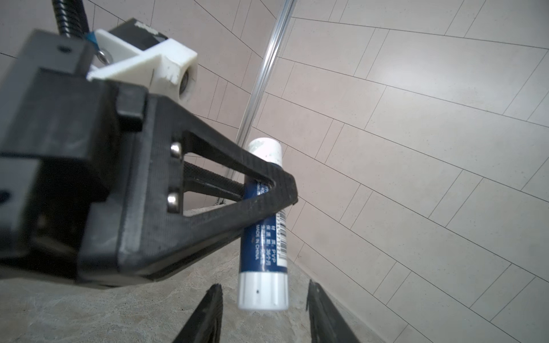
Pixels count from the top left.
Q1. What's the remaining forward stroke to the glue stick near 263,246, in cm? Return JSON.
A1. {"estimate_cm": 1.0}

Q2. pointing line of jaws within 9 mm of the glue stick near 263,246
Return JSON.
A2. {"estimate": false}

